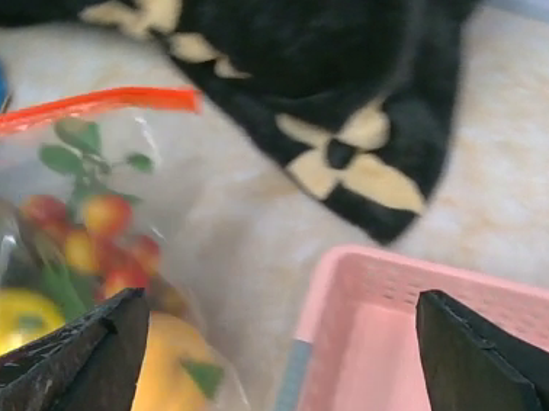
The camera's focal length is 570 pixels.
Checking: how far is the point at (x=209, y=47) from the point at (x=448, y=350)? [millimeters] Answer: Around 355mm.
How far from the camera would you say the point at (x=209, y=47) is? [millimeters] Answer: Around 429mm.
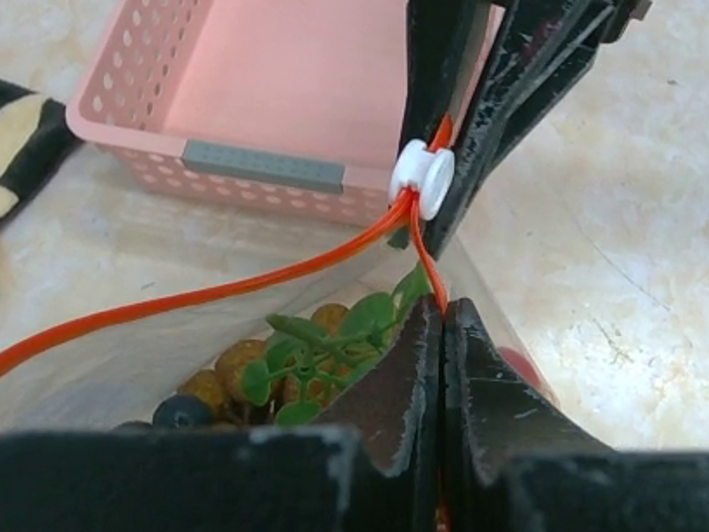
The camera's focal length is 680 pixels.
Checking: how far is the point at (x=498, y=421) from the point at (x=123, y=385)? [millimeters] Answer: Around 338mm.
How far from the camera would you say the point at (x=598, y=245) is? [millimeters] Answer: Around 396mm.
